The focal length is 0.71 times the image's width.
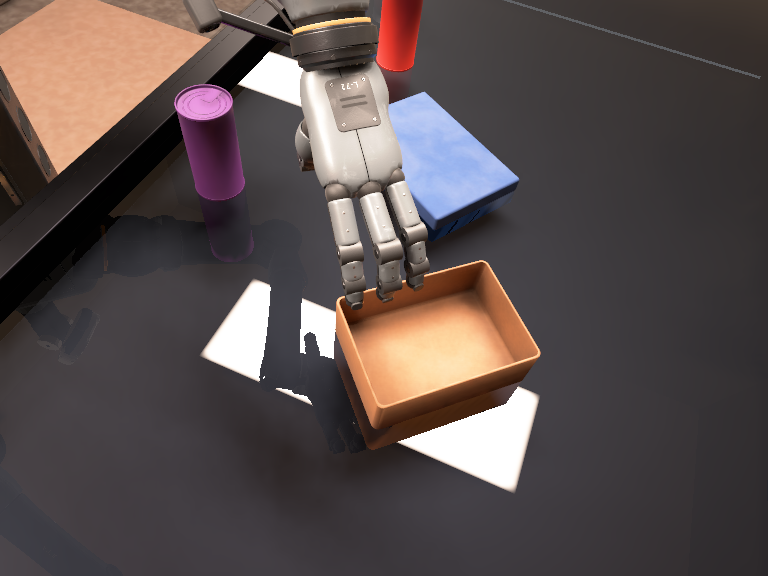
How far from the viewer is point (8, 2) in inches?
98.61

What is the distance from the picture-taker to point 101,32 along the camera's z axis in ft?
8.00

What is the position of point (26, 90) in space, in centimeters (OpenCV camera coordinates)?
(-141.5, -78.2, 217.6)

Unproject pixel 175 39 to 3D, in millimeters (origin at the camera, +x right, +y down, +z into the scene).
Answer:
(-935, -1114, 2464)

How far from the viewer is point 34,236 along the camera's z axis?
621mm

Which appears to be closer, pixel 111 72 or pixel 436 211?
pixel 436 211

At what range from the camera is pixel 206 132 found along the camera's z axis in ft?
2.03

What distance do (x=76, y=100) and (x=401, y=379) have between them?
2.17 m

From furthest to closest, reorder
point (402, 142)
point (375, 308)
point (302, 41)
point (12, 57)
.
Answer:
point (12, 57) > point (402, 142) > point (375, 308) > point (302, 41)

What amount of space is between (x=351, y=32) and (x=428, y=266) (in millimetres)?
178

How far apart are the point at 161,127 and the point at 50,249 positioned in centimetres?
22.1

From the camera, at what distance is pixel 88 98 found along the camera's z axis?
7.170 feet

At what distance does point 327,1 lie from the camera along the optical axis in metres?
0.38

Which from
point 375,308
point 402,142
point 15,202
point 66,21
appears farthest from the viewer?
point 66,21

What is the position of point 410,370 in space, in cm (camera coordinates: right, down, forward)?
(2.9, 9.0, 59.6)

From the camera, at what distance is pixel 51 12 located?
2486mm

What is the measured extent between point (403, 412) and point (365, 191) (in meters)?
0.24

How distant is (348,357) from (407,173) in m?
0.29

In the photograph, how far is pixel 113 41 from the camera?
94.89 inches

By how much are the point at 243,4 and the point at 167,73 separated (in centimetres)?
64.5

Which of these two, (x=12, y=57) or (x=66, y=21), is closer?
(x=12, y=57)

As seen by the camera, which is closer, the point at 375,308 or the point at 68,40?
the point at 375,308

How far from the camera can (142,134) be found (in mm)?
731
